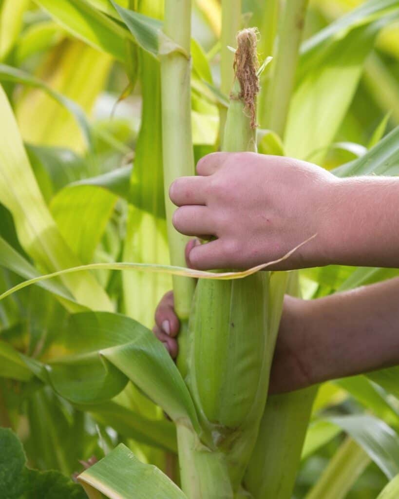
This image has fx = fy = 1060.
Prompt: how wide the green corn husk is? A rough figure will do.
Response: 6cm

Prompt: Estimate, in the real 3D scene, the distance from the green corn husk near (236, 318) to the brown corn silk tuft near (247, 69). A rough figure will do.
Response: 16cm

Prompt: Longest side of the brown corn silk tuft — how long? A rough figure will do.
Response: 6cm

Prompt: Length of the green corn husk? A rough figure will do.
Response: 30cm

Prompt: how far away is the brown corn silk tuft from the camera in this shot
A rough figure will do.
Response: 63cm

